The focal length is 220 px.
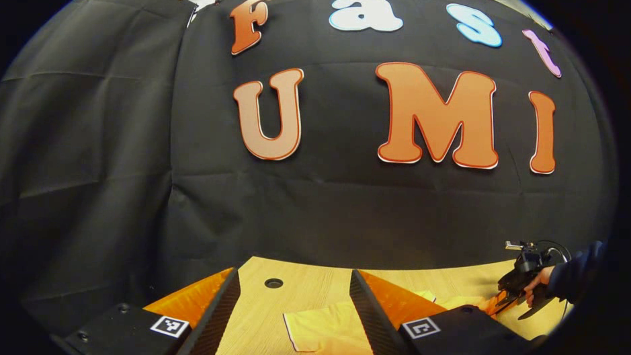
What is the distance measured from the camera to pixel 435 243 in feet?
1.90

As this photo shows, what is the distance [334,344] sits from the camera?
292mm

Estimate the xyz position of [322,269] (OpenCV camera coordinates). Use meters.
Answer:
(0.028, 0.321, 0.610)

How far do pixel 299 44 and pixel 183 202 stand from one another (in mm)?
733

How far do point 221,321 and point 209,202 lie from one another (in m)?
0.65

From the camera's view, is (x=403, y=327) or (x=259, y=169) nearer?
(x=403, y=327)

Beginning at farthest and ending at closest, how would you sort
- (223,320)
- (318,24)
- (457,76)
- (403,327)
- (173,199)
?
(173,199) → (318,24) → (457,76) → (223,320) → (403,327)

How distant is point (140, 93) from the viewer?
52.0 cm

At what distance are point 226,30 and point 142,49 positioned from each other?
377mm

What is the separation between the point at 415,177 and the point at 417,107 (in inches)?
8.46

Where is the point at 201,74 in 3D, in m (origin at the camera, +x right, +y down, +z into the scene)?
(-0.427, -0.460, 0.654)

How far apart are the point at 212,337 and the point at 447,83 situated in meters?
0.70

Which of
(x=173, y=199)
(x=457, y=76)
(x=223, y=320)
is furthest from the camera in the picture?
(x=173, y=199)

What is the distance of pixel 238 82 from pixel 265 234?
620 millimetres

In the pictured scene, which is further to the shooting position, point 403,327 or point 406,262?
point 406,262

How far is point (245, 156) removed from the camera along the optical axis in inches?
26.91

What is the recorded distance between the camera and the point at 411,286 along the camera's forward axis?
1.588 ft

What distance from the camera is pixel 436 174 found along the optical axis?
536 mm

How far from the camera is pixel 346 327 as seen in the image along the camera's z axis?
33.8 cm

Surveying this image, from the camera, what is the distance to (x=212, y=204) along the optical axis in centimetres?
66.3

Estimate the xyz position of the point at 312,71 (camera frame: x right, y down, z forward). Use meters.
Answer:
(-0.003, -0.354, 0.563)

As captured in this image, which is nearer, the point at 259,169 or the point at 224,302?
the point at 224,302

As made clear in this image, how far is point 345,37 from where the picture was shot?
20.45 inches
